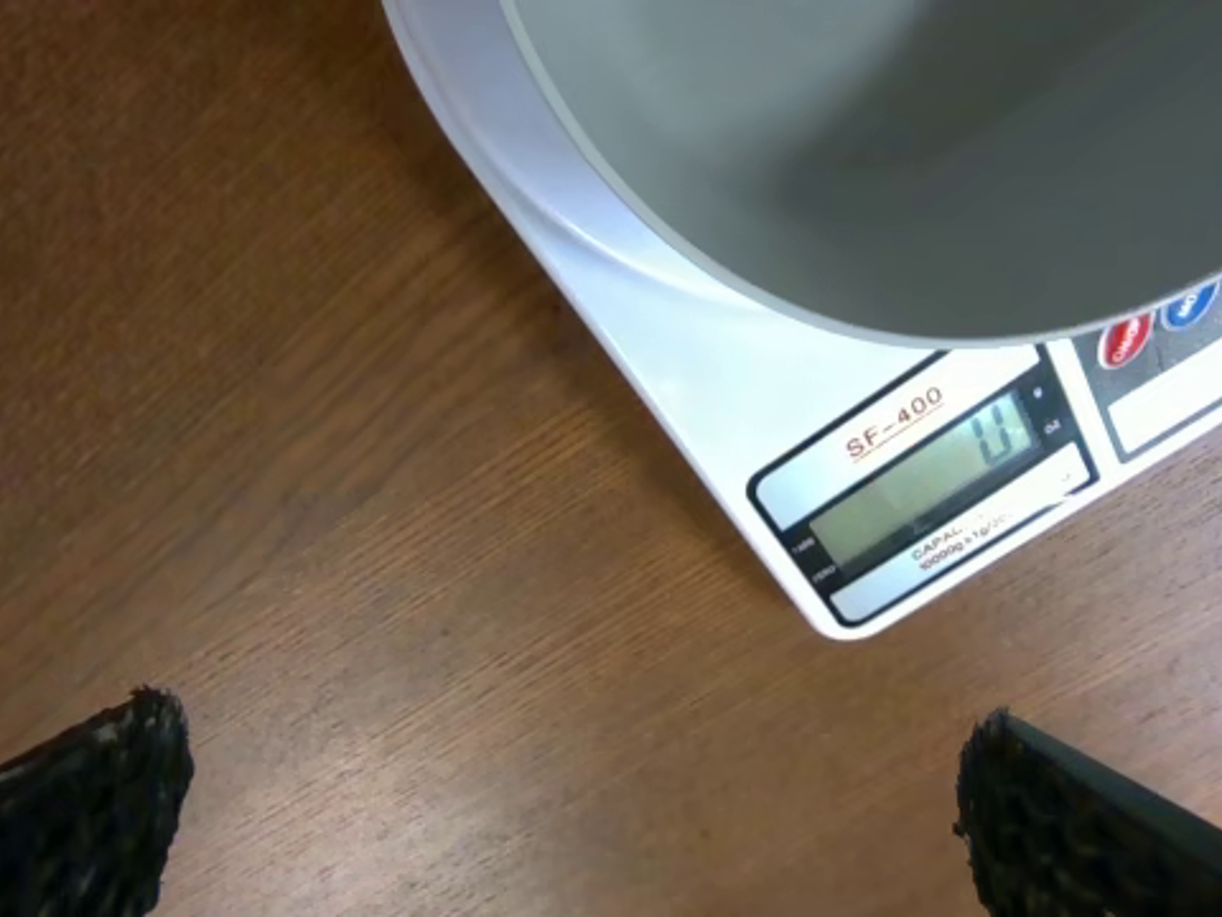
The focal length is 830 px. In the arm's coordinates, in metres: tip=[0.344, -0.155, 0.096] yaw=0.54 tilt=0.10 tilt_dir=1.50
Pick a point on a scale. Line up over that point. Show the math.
Scale: pixel (889, 459)
Spot straight below the gripper: (559, 440)
Error right in the picture ≈ 0.071 m
Error up in the picture ≈ 0.002 m
Picture right, in the arm's axes = (cos(yaw), sin(yaw)) = (cos(0.54), sin(0.54)) = (0.858, 0.514)
Picture up, in the arm's axes = (-sin(yaw), cos(yaw)) = (-0.514, 0.858)
Move = error right · picture right + error up · picture up = 0.071 · (0.858, 0.514) + 0.002 · (-0.514, 0.858) = (0.060, 0.038) m
New position = tip + move = (0.344, -0.155) + (0.060, 0.038) = (0.404, -0.117) m
Distance to move = √(0.060² + 0.038²) = 0.071 m
Lined up before moving (within 0.02 m)? 0.071 ≥ 0.02, so no
